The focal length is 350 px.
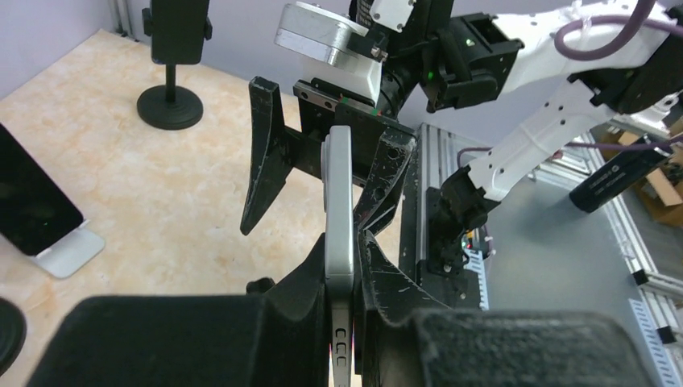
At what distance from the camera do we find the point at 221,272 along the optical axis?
1.649 ft

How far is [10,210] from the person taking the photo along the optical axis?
374 millimetres

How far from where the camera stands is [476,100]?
0.32m

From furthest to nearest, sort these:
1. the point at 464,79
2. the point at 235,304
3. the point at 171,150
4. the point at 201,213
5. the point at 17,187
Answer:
the point at 171,150 > the point at 201,213 > the point at 17,187 > the point at 464,79 > the point at 235,304

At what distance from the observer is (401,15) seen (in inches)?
9.32

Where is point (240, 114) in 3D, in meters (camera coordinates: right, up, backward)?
(-0.217, 0.162, -0.708)

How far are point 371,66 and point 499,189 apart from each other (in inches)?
15.27

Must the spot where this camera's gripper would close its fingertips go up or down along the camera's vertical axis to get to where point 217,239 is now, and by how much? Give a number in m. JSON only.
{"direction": "down", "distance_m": 0.050}

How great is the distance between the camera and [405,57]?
0.952 ft

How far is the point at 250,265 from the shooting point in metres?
0.52

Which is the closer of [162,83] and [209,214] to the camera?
[209,214]

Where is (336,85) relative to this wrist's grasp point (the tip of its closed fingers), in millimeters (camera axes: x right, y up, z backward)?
(-8, 95, -94)

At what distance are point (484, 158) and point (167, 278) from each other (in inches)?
19.58

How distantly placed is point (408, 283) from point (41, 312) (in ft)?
1.67

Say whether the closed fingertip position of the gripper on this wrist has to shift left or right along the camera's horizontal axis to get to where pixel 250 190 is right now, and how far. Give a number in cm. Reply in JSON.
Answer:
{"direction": "left", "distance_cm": 7.6}

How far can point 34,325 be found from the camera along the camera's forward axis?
399 millimetres

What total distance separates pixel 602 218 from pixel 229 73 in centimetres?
95.9

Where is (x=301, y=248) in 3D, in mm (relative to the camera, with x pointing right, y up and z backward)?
(-74, -89, -566)

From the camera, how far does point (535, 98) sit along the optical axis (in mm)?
779

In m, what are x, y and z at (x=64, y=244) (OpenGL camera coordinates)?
(-0.371, -0.067, -0.451)

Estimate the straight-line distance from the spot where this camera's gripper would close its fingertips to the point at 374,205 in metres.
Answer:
0.10

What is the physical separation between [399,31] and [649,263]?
0.92 m

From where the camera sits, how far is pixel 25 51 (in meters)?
0.58

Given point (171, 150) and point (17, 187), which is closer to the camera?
point (17, 187)

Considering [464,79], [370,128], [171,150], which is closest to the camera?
[370,128]

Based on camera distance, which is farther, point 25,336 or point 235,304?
point 25,336

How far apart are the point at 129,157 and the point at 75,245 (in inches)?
6.71
